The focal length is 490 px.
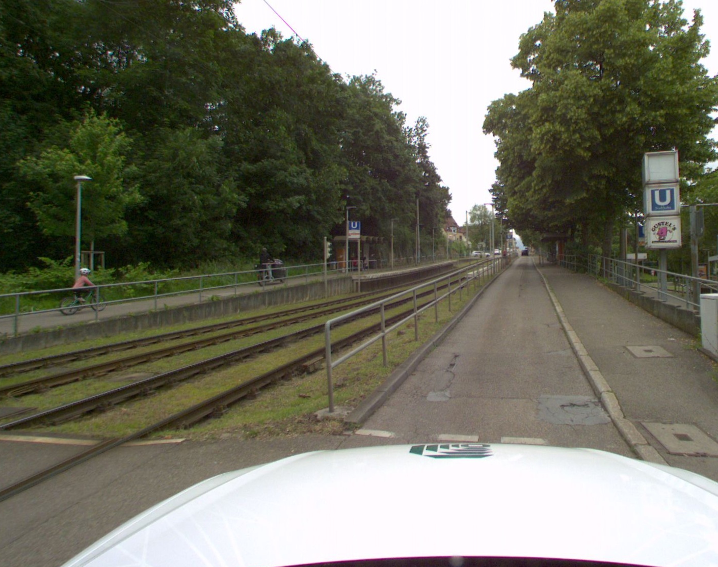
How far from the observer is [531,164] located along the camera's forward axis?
65.6 ft

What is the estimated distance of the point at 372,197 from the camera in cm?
4082

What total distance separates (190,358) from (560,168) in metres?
15.0

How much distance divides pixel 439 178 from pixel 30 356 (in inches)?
2227

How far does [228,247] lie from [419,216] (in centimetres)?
3327

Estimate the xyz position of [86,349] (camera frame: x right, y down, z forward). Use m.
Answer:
(-5.35, 1.28, 11.23)

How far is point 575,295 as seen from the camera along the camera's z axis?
1451 centimetres

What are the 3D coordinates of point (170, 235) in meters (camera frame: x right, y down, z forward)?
(-8.20, -2.21, 24.10)

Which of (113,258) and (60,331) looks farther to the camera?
(113,258)

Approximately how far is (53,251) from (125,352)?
14829 mm

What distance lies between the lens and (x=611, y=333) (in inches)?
322

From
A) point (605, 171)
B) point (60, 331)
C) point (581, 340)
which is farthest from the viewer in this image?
point (605, 171)

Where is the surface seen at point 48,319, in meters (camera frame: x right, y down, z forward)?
(-8.05, 0.88, 14.92)

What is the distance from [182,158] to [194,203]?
1.98m

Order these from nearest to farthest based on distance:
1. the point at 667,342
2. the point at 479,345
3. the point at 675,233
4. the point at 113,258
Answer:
the point at 667,342, the point at 479,345, the point at 675,233, the point at 113,258

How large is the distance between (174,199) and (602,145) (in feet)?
60.5

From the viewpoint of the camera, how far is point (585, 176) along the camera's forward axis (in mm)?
17513

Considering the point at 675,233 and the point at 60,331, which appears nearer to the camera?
the point at 675,233

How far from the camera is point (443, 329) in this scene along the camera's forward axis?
9862 mm

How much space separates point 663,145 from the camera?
668 inches

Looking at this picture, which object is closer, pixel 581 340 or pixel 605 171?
pixel 581 340

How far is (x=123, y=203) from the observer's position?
66.1 ft

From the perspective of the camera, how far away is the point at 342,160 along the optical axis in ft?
135
